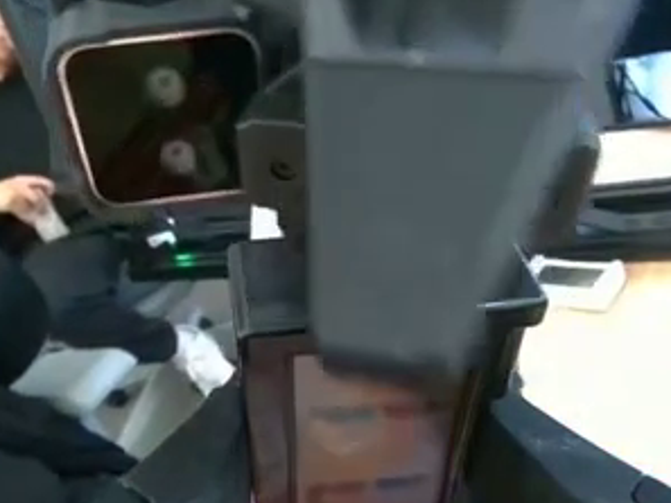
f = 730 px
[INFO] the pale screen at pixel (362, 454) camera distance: 3.8 inches
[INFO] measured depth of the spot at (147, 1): 5.6 inches
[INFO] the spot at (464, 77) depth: 3.0 inches
